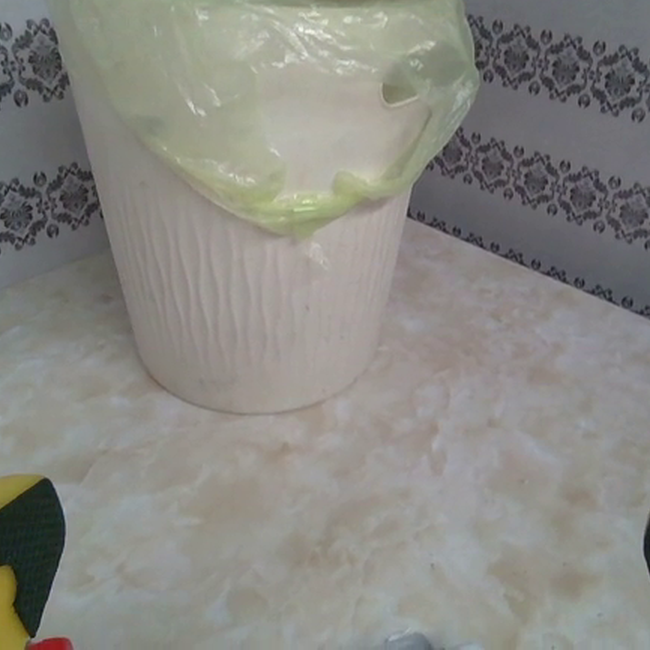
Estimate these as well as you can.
Operator: By how much, and which way, is the liner near [269, 110] off to the side of the gripper?
Robot: 1.7 in to the left.
Operator: how far forward must the claw go to be level with the bin near [254, 305]
Robot: 11.0 in.
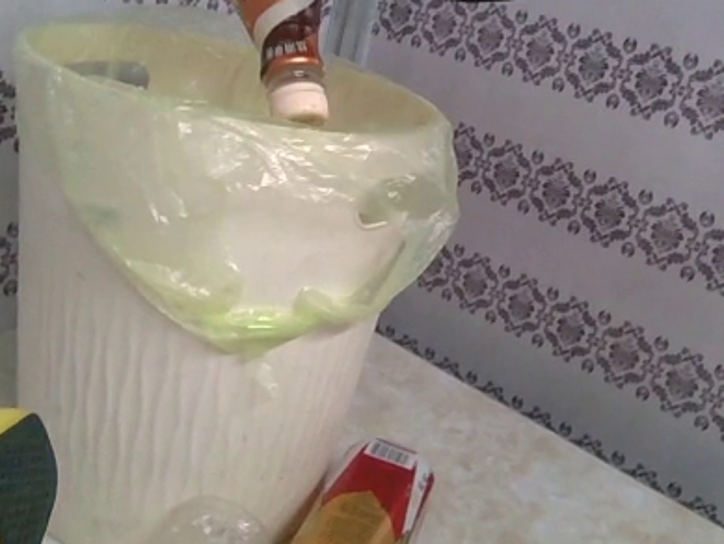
Operator: By how much, and which way, is the tall pale-yellow plastic bin near [177, 364] off to the side of the gripper?
Robot: 5.0 in to the left.
Operator: how far forward must the claw go to be level with the tall pale-yellow plastic bin near [177, 364]
Robot: 9.4 in.
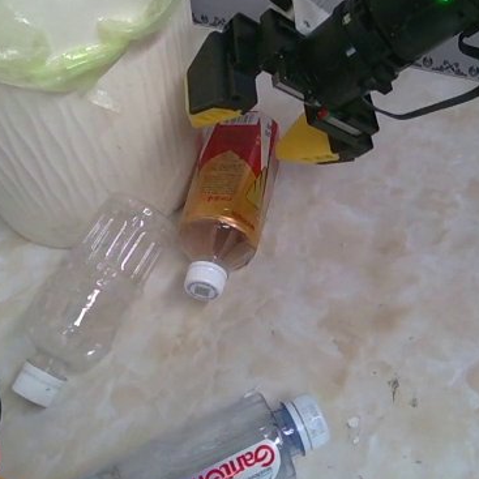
Operator: By how much, and which way, is the Ganten bottle near [217, 466] off to the side of the gripper?
Robot: 0.7 in to the left.
Operator: how far forward must the claw go to be level with the Ganten bottle near [217, 466]
Robot: 4.7 in.
